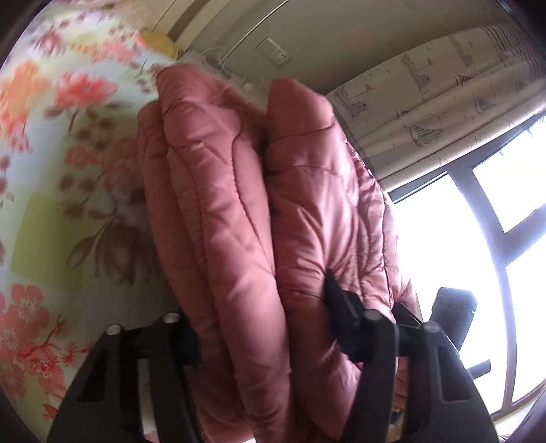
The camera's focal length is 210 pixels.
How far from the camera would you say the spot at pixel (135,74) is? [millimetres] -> 171 mm.
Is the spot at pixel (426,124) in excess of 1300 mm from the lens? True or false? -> False.
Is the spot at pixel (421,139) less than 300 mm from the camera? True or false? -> False.
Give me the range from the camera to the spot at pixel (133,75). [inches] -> 6.6 in.
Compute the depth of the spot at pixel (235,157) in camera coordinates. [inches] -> 3.7 in.
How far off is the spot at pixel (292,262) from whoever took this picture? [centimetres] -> 9.8 cm.
